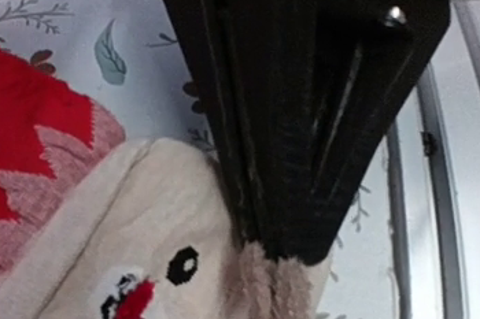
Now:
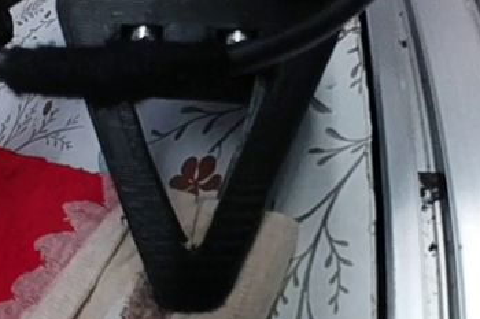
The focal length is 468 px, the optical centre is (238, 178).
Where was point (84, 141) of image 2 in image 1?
[77, 32]
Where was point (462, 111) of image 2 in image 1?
[452, 88]
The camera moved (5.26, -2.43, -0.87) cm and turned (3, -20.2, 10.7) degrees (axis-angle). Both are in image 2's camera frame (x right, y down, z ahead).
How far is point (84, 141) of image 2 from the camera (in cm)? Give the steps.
In image 1: (77, 32)
Lens distortion: too large to triangulate
Depth by eye ≈ 18.0 cm
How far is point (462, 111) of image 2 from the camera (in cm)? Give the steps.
In image 1: (452, 88)
Lens distortion: too large to triangulate
Depth by eye ≈ 13.3 cm
